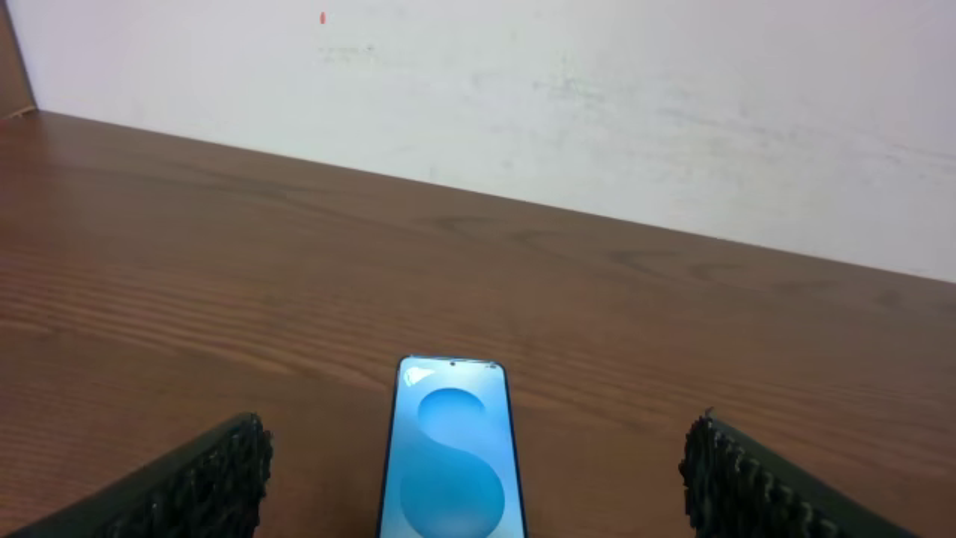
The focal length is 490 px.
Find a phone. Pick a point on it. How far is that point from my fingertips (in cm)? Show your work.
Where the fingertips would meet: pixel (476, 441), depth ~ 9.5 cm
Phone: pixel (453, 480), depth ~ 26.7 cm
Ahead = object depth - fingertip depth = 26.7 - 9.5 = 17.2 cm
Right of the fingertips ~ -1.5 cm
Down from the fingertips ~ 8.2 cm
Distance = sqrt(ahead**2 + right**2 + down**2) = sqrt(17.2**2 + (-1.5)**2 + 8.2**2) = 19.1 cm
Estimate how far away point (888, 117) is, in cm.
54.9
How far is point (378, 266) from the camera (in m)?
0.446
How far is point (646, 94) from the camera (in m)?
0.554
